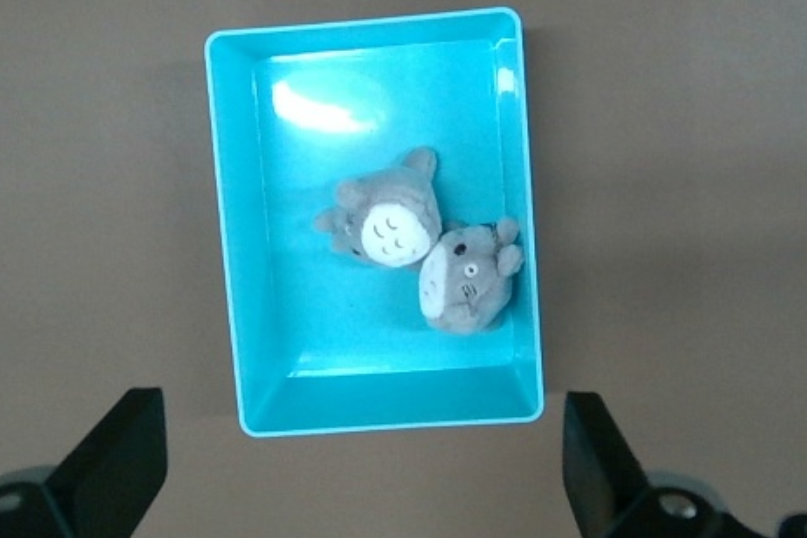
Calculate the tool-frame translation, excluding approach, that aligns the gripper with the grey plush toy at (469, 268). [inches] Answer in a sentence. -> To center the grey plush toy at (469, 268) on the tool axis, the gripper moves 2.3 in to the right and 1.8 in down.
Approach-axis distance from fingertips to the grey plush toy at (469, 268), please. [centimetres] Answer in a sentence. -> The forward offset of the grey plush toy at (469, 268) from the gripper's fingertips along the gripper's axis is 38.2 cm.
